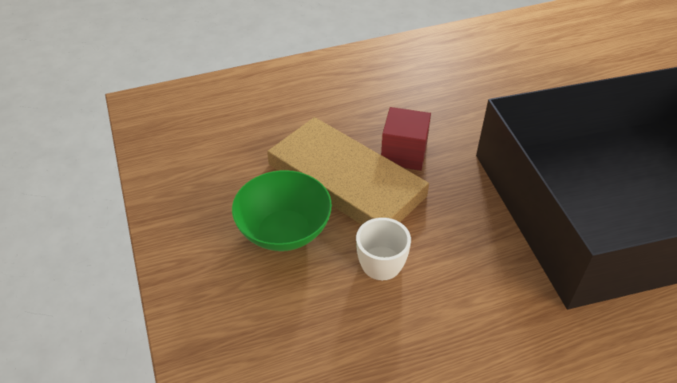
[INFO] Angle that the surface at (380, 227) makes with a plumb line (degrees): 3 degrees
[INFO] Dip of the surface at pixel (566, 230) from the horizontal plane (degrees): 90 degrees
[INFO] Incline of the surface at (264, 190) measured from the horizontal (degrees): 60 degrees
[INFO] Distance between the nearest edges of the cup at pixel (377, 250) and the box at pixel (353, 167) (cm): 0.7 cm
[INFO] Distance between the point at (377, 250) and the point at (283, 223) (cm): 10.0 cm
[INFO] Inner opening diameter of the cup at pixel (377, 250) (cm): 4.5 cm
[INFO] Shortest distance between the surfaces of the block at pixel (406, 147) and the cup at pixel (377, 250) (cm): 11.1 cm
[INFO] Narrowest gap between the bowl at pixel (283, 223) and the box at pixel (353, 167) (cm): 1.7 cm
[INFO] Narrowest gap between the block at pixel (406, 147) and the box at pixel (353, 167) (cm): 0.5 cm
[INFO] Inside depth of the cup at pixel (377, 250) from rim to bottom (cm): 3.5 cm
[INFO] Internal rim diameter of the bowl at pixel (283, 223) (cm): 9.3 cm
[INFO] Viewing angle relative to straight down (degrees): 43 degrees
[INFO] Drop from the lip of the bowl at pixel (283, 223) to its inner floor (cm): 3.6 cm
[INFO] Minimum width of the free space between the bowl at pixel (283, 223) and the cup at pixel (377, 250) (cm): 3.1 cm
